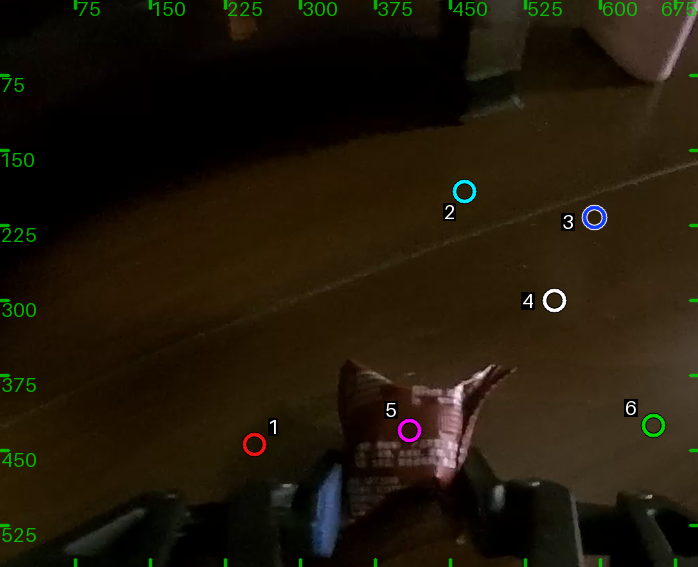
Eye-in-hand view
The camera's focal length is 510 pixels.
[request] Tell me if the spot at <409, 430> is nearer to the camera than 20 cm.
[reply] Yes.
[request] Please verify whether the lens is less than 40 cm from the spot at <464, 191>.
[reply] Yes.
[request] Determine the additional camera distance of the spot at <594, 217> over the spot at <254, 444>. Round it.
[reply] My estimate is 3 cm.
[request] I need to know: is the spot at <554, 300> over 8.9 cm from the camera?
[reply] Yes.
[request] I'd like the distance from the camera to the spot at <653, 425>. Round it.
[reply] Looks like 16 cm.
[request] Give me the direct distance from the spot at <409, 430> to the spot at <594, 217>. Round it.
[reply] It's about 14 cm.
